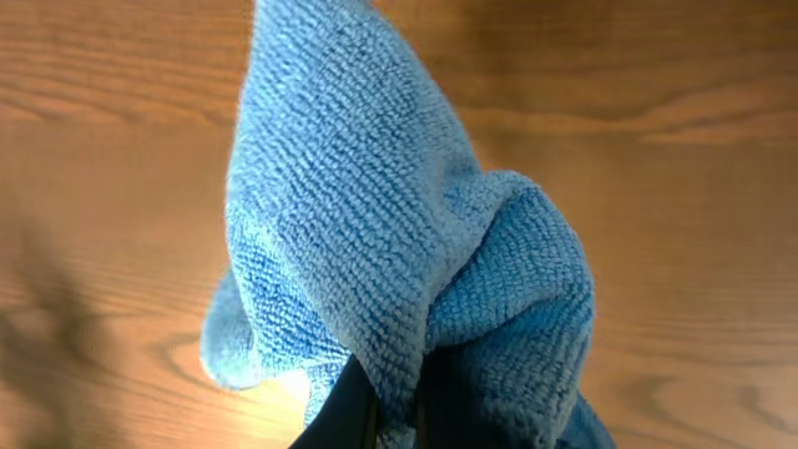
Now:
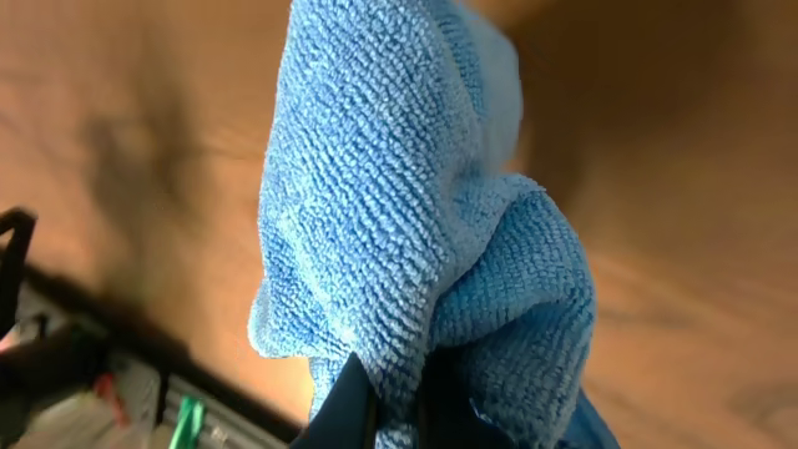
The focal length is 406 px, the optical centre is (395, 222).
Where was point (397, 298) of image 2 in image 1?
moved
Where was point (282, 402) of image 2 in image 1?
out of view
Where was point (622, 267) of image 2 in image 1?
hidden
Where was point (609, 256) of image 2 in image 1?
hidden
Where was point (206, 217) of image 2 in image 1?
[111, 364]
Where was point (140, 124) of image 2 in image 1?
[29, 303]
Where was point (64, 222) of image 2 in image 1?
out of view
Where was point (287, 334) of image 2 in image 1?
moved
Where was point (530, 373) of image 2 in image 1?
on the gripper
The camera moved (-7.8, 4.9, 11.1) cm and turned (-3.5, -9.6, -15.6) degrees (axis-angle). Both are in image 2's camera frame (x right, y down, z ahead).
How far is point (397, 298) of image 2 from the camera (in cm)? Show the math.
Match in image 1: it moved, so can't triangulate
Estimated depth ≈ 7.5 cm
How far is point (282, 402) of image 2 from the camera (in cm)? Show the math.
Match in image 1: out of view, so can't triangulate
Estimated depth ≈ 33.6 cm
